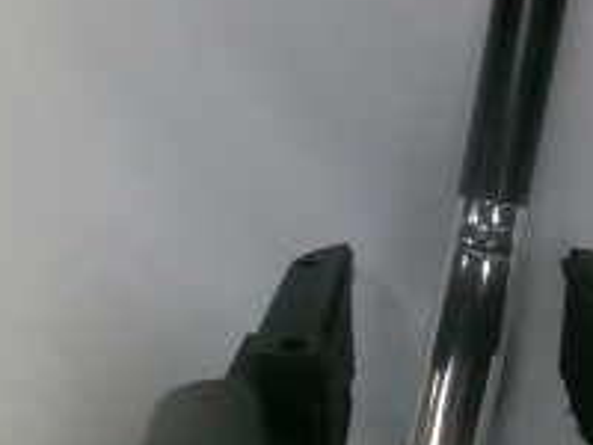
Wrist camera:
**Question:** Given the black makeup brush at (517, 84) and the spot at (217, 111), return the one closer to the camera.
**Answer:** black makeup brush at (517, 84)

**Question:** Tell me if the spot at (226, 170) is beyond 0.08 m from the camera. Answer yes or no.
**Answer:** yes

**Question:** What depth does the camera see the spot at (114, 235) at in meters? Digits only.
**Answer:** 0.140

